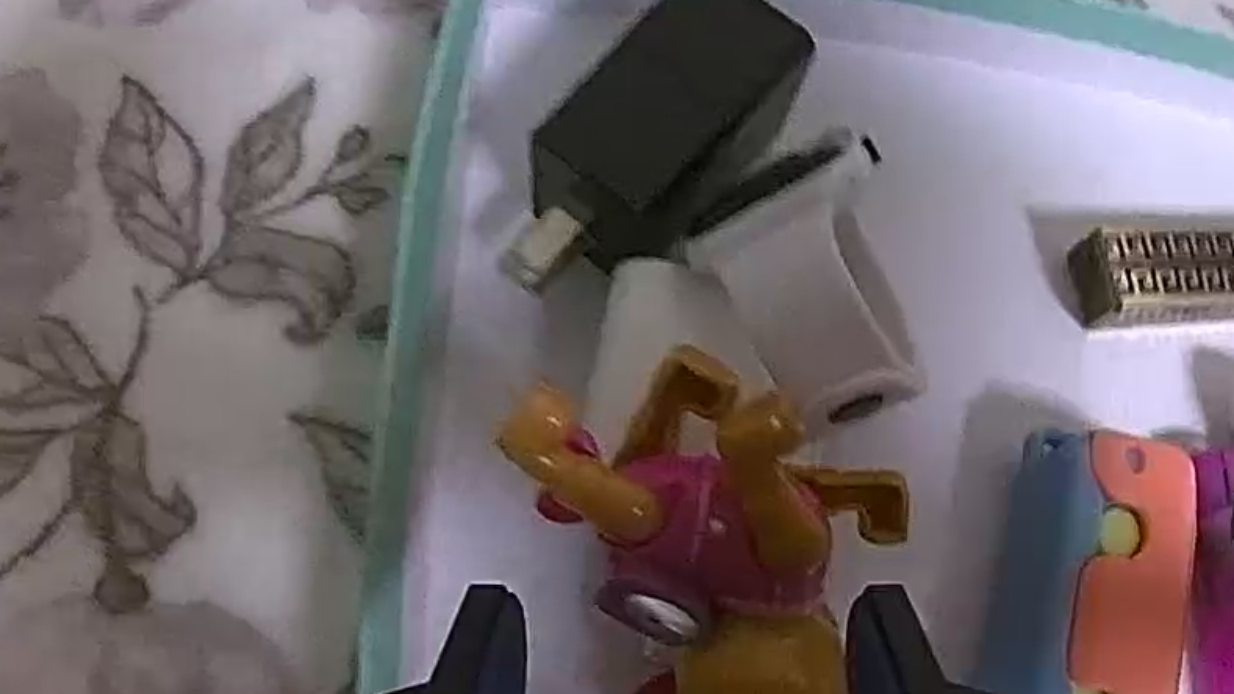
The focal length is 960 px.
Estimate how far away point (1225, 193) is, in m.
0.233
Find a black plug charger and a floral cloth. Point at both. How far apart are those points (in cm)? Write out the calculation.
Black plug charger: at (695, 93), depth ≈ 16.7 cm
Floral cloth: at (130, 261), depth ≈ 18.3 cm
Offset in the image plane ≈ 12.4 cm
Depth offset = 18.3 - 16.7 = 1.6 cm
Straight-line distance = √(offset in the image plane² + depth offset²) = √(12.4² + 1.6²) = 12.5 cm
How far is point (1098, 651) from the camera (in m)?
0.165
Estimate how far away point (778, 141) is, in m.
0.212
